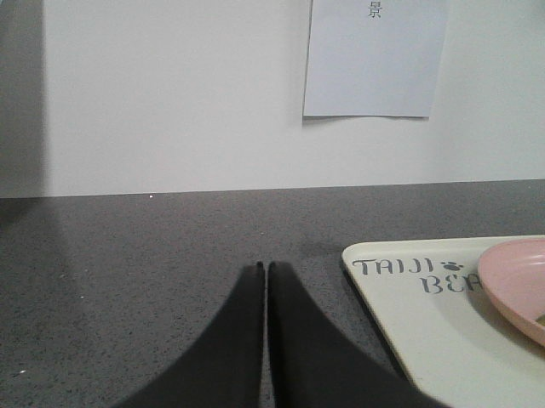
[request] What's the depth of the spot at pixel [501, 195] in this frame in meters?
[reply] 0.650m or so.
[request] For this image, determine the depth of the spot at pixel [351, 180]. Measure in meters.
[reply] The camera is 0.691m from the spot at pixel [351, 180].
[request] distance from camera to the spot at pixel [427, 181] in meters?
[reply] 0.706m, roughly.
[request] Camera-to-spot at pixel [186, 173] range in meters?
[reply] That's 0.659m.
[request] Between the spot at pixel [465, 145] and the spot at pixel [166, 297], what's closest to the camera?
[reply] That's the spot at pixel [166, 297].
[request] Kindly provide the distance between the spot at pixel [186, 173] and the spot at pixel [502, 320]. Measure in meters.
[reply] Estimated: 0.466m.
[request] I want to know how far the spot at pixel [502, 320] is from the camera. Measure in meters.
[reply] Depth: 0.334m.
